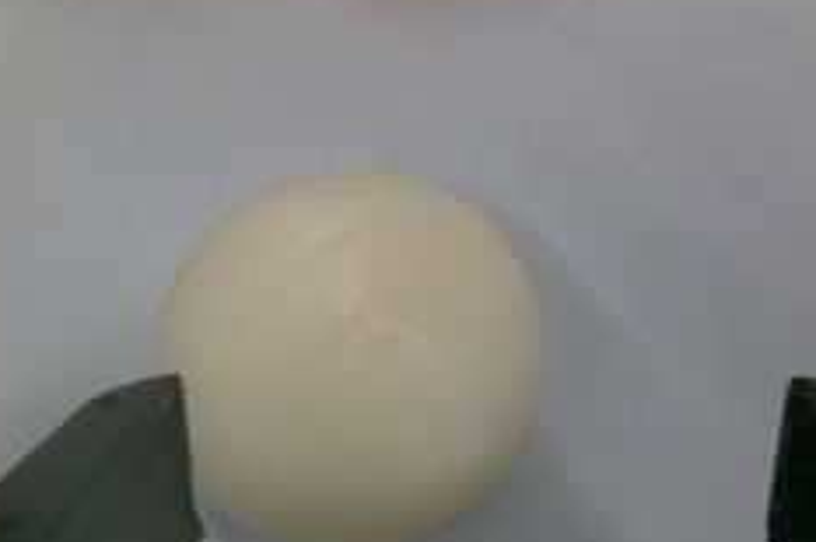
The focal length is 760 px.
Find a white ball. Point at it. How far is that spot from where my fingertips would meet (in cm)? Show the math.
Where the fingertips would meet: pixel (472, 414), depth ≈ 11.2 cm
White ball: pixel (355, 326), depth ≈ 12.3 cm
Ahead = object depth - fingertip depth = 12.3 - 11.2 = 1.1 cm
Right of the fingertips ≈ -1.8 cm
Down from the fingertips ≈ -1.3 cm
Straight-line distance = √(ahead² + right² + down²) = √(1.1² + (-1.8)² + (-1.3)²) = 2.5 cm
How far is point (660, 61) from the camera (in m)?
0.183
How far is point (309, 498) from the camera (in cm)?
11.8
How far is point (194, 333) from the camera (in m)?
0.124
